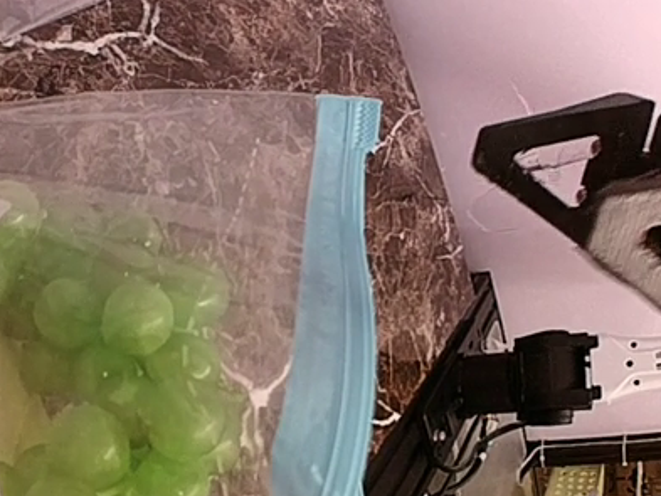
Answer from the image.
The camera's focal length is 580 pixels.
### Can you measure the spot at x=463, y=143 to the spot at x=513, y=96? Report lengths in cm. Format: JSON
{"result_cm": 9.2}

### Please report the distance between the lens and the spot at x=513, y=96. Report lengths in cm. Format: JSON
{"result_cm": 66.7}

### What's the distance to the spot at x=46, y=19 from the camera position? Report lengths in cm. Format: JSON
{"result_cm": 24.2}

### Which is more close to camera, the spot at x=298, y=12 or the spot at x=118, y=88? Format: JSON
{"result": "spot at x=118, y=88"}

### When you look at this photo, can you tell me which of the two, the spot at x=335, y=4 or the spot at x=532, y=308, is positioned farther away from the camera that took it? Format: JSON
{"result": "spot at x=532, y=308"}

